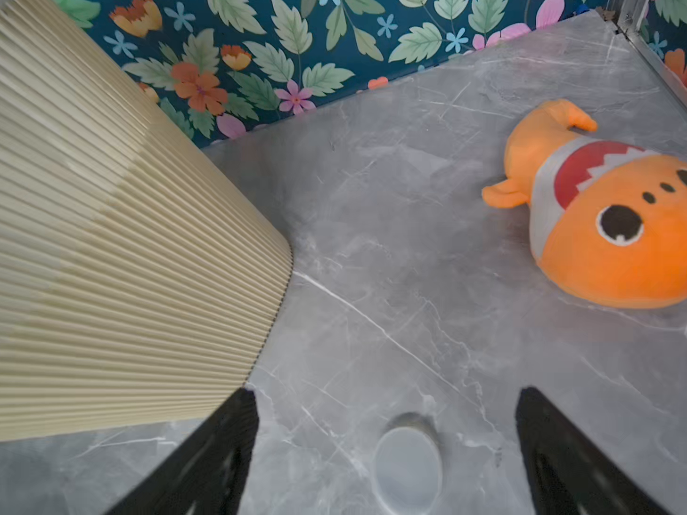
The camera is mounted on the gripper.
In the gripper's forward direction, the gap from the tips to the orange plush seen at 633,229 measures 4 in.
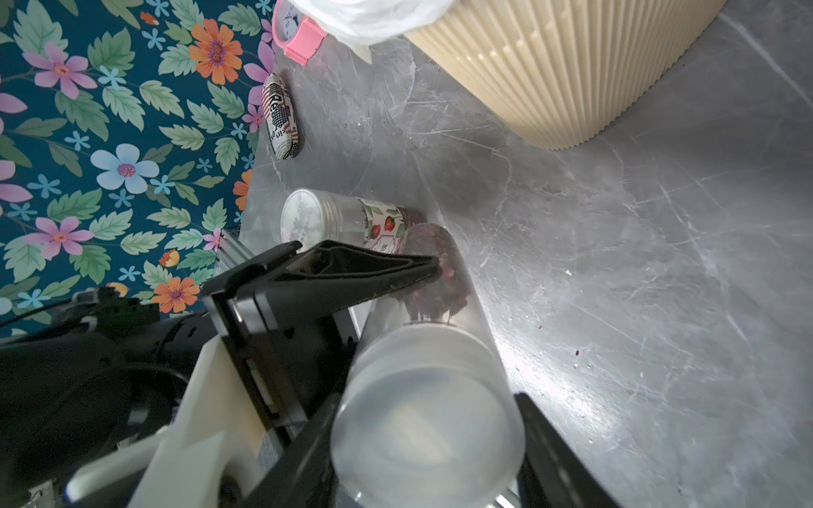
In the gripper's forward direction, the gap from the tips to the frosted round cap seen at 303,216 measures 7 in.
